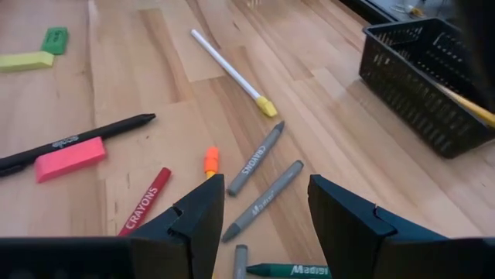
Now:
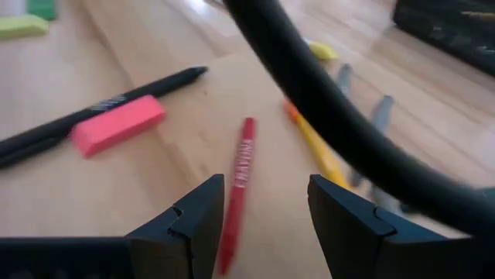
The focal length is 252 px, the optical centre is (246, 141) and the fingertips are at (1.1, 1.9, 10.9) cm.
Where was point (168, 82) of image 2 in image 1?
[118, 127]
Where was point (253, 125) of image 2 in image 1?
[163, 176]
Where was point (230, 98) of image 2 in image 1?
[163, 145]
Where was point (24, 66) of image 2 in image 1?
[24, 97]
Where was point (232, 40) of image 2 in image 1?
[193, 86]
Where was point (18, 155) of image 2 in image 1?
out of view
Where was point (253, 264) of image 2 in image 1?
out of view
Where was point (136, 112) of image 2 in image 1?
[83, 152]
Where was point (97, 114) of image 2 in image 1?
[55, 150]
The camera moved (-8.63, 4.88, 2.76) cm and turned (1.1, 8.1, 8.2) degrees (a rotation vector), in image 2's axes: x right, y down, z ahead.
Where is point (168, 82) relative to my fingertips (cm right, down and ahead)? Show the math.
Match in image 1: (118, 127)
Lens distortion: small
With the camera's turn undone = (118, 127) rotated by (-1.1, -8.1, -8.2) degrees = (69, 154)
Disparity in x = 69 − 168 = -99 px
Pixels from centre = 69 − 246 = -177 px
Depth = (focal length × move right − pixels from centre × move ahead) / disparity = (252 × (-8.63) − (-177) × 2.76) / (-99) = (-2174.76 − (-488.52)) / (-99) = -1686.24 / (-99) = 17.0 cm
Right of the camera = (x − centre x) × depth / focal length = (168 − 246) × 17.0 / 252 = -5.3 cm
Down from the camera = (y − centre y) × depth / focal length = (82 − 141) × 17.0 / 252 = -4.0 cm
Offset = (right, down, depth) − fingertips = (-5.3, -4.0, 17.0) − (1.1, 1.9, 10.9) = (-6.4, -5.9, 6.1) cm
Between the fingers? no
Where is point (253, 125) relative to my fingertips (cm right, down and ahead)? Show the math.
Match in image 1: (163, 176)
Lens distortion: small
With the camera's turn undone = (163, 176) rotated by (-1.1, -8.1, -8.2) degrees = (128, 198)
Disparity in x = 128 − 253 = -125 px
Pixels from centre = 128 − 246 = -118 px
Depth = (focal length × move right − pixels from centre × move ahead) / disparity = (252 × (-8.63) − (-118) × 2.76) / (-125) = (-2174.76 − (-325.68)) / (-125) = -1849.08 / (-125) = 14.8 cm
Right of the camera = (x − centre x) × depth / focal length = (253 − 246) × 14.8 / 252 = 0.4 cm
Down from the camera = (y − centre y) × depth / focal length = (125 − 141) × 14.8 / 252 = -0.9 cm
Offset = (right, down, depth) − fingertips = (0.4, -0.9, 14.8) − (1.1, 1.9, 10.9) = (-0.7, -2.8, 3.9) cm
Between the fingers? no
